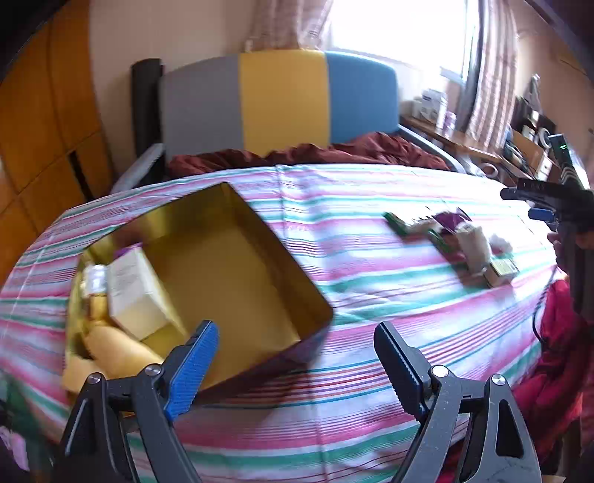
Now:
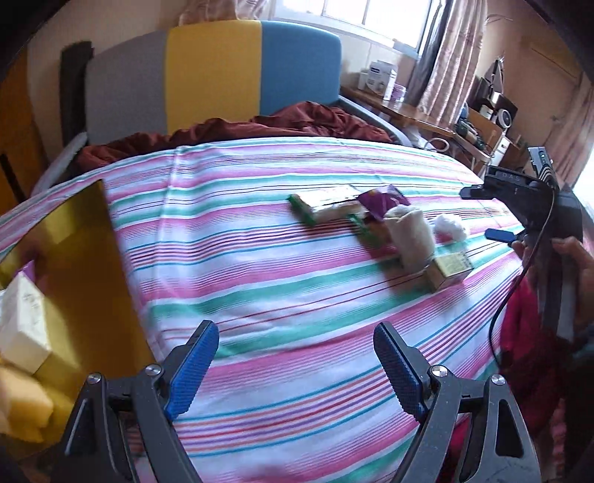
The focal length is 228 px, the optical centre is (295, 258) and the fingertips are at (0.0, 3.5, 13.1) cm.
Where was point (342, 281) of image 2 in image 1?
[430, 275]
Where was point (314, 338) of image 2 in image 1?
[416, 310]
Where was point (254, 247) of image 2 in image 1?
[367, 248]
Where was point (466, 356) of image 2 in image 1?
[515, 337]
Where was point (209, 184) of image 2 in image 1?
[318, 199]
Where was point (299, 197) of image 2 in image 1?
[393, 214]
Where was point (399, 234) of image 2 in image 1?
[466, 243]
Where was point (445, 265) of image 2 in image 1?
[498, 267]
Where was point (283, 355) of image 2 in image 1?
[397, 320]
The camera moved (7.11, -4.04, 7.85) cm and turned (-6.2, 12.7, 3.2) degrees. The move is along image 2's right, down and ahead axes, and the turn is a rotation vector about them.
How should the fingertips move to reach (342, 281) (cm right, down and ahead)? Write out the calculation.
Match in image 1: (430, 275)
Lens distortion: large, but it has little effect on this depth
Corrected for the turn = (430, 275) rotated by (6.2, -12.7, -3.2) degrees = (369, 244)
Parallax in y = 244 − 281 = -37 px
Pixels from centre = 244 − 258 = -14 px
Depth = (focal length × move down − pixels from centre × move ahead) ÷ parallax = (228 × (-4.04) − (-14) × 7.85) ÷ (-37) = (-921.12 − (-109.9)) ÷ (-37) = -811.22 ÷ (-37) = 21.9 cm
Right of the camera = (x − centre x) × depth ÷ focal length = (342 − 295) × 21.9 ÷ 228 = 4.5 cm
Down from the camera = (y − centre y) × depth ÷ focal length = (281 − 258) × 21.9 ÷ 228 = 2.2 cm
Offset = (right, down, depth) − fingertips = (4.5, 2.2, 21.9) − (0.0, 3.5, 13.1) = (4.5, -1.3, 8.8) cm
Is that point where the fingertips would close? no
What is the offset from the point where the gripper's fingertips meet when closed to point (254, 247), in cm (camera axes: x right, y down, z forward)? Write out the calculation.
Match in image 1: (367, 248)
Lens distortion: too large to triangulate
Estimated depth ≈ 23.7 cm
Right of the camera = (x − centre x) × depth ÷ focal length = (254 − 295) × 23.7 ÷ 228 = -4.3 cm
Down from the camera = (y − centre y) × depth ÷ focal length = (247 − 258) × 23.7 ÷ 228 = -1.1 cm
Offset = (right, down, depth) − fingertips = (-4.3, -1.1, 23.7) − (0.0, 3.5, 13.1) = (-4.3, -4.6, 10.6) cm
Is that point where the fingertips would close? no
